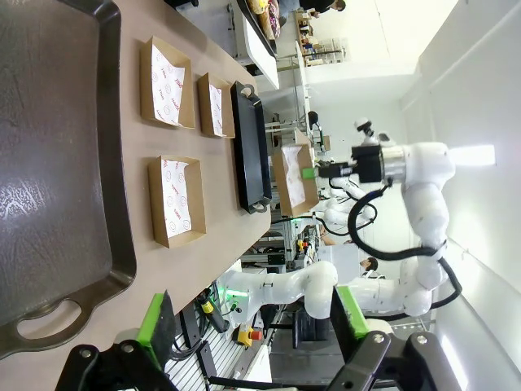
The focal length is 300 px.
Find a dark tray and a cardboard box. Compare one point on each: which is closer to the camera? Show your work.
Dark tray: pixel (67, 248), depth: about 27.2 cm
Cardboard box: pixel (192, 170), depth: about 54.4 cm
Comparison: 27.2 < 54.4
Answer: dark tray
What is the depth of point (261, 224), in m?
1.018
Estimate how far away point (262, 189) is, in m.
1.047
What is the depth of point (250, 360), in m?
1.152
